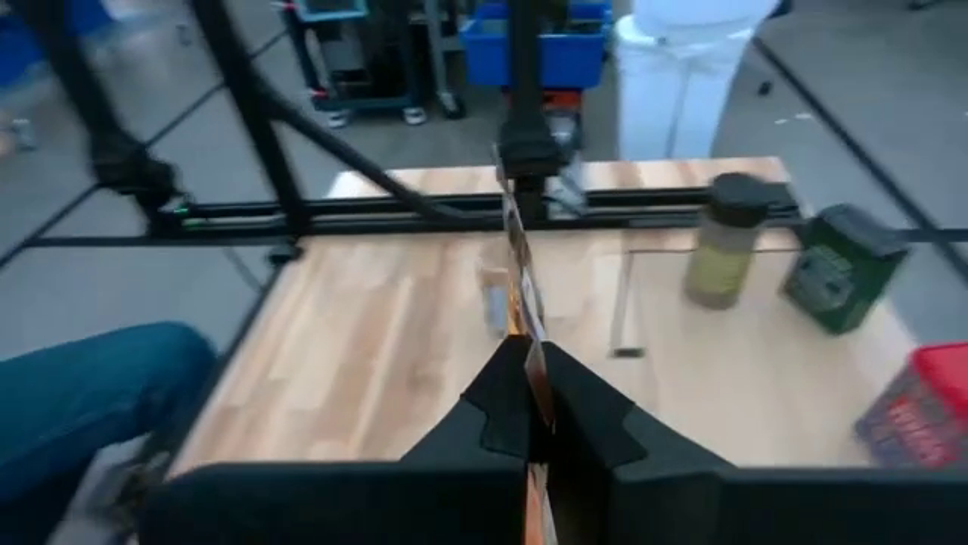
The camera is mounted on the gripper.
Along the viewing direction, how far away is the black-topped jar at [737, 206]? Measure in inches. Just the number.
13.2
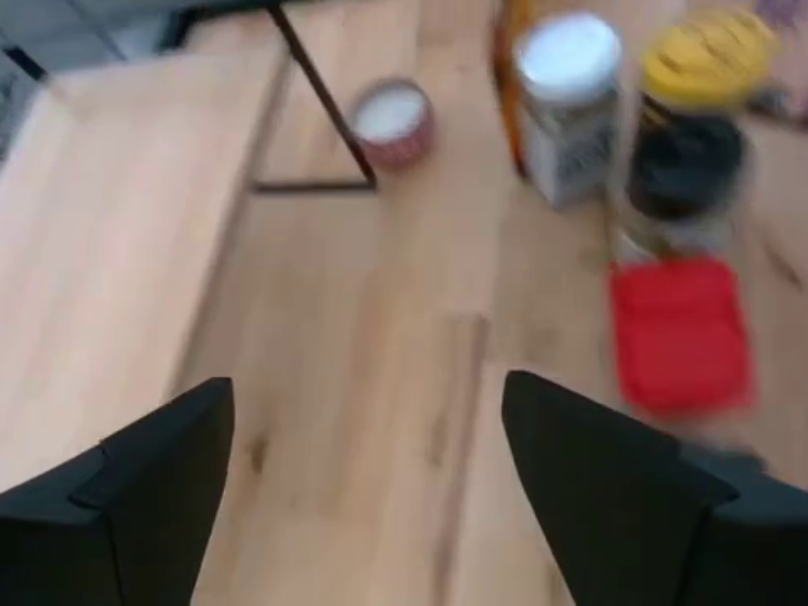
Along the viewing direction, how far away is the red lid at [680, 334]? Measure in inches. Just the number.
8.7
